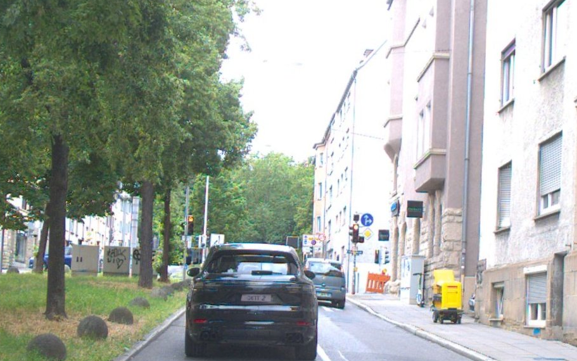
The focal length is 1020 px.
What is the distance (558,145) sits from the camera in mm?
23177

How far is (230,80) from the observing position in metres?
37.7

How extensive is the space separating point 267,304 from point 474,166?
871 inches

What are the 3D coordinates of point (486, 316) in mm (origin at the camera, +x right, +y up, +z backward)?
(5523, -3632, -28430)

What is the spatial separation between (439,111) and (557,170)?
516 inches

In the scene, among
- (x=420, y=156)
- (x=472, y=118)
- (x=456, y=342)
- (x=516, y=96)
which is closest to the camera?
(x=456, y=342)

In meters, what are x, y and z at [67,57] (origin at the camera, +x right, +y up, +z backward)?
(-2.78, 1.47, -12.92)

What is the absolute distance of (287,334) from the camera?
14.2 meters

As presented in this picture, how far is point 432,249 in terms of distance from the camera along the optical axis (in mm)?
38547

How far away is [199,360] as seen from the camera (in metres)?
14.5

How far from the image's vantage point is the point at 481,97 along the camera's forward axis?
116 feet

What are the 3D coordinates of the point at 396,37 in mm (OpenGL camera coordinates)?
(4967, 6301, -47933)

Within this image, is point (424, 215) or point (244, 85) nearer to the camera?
point (424, 215)

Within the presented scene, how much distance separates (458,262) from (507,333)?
435 inches

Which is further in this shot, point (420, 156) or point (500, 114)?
point (420, 156)

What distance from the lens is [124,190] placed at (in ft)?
118

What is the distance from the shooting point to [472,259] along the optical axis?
1370 inches

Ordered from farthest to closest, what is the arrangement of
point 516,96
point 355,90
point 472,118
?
point 355,90, point 472,118, point 516,96

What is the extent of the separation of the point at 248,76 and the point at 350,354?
2754 cm

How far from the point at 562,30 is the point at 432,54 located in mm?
13098

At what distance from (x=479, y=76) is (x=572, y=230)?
14.8 metres

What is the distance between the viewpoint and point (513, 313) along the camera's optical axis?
83.5 feet

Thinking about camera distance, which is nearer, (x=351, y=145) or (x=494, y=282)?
(x=494, y=282)
